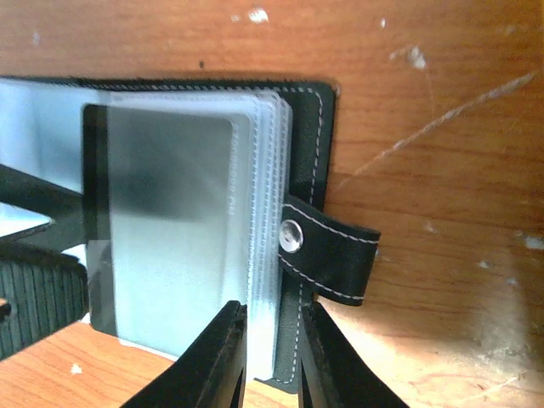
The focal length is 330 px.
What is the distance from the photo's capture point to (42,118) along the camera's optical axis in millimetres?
137

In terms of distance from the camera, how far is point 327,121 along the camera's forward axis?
9.8 centimetres

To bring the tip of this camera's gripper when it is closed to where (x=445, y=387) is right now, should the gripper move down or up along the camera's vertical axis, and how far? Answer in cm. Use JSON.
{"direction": "down", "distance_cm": 2.3}

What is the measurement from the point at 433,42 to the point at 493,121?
2.6cm

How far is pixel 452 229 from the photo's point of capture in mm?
91

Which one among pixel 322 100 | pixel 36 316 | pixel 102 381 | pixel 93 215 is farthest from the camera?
pixel 102 381

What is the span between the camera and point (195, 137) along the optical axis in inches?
3.95

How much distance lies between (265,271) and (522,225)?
0.231 ft

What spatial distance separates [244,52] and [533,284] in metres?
0.106

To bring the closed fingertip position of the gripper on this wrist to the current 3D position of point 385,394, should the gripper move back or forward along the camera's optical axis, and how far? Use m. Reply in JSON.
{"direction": "back", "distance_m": 0.044}

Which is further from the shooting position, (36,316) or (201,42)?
(201,42)

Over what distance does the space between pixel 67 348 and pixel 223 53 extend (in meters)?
0.161

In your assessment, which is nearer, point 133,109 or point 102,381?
point 133,109

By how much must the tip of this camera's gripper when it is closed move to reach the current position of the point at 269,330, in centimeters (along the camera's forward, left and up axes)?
(1.1, 0.2, -0.9)

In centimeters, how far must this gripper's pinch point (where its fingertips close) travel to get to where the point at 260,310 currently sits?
1.1

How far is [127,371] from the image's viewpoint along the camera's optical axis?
15.2 centimetres

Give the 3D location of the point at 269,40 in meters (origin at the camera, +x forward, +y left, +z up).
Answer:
(0.102, 0.001, 0.050)

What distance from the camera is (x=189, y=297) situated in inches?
4.43

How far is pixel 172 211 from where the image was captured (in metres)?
0.108

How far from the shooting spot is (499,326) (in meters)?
0.091

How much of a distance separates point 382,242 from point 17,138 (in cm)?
15.8

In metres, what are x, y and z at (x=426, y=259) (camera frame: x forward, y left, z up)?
(0.095, -0.045, -0.016)

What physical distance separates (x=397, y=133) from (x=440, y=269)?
41mm

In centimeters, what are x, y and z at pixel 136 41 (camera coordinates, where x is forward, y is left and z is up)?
(12.0, 4.9, 5.9)

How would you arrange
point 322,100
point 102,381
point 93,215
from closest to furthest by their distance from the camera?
point 322,100 < point 93,215 < point 102,381

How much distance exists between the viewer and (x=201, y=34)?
0.110 metres
